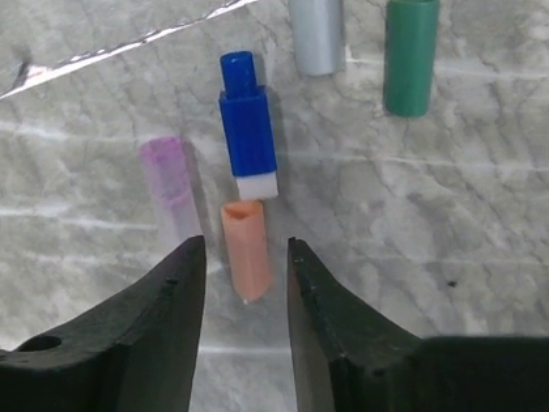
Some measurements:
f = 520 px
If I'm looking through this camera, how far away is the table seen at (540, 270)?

17.9 cm.

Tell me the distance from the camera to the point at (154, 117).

14.7 cm.

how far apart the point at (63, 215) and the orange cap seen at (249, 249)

6.0 cm.

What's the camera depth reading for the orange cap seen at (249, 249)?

15.9 cm.

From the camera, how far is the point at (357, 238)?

16.9 cm.

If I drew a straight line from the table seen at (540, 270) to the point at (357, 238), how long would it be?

6.6 cm.

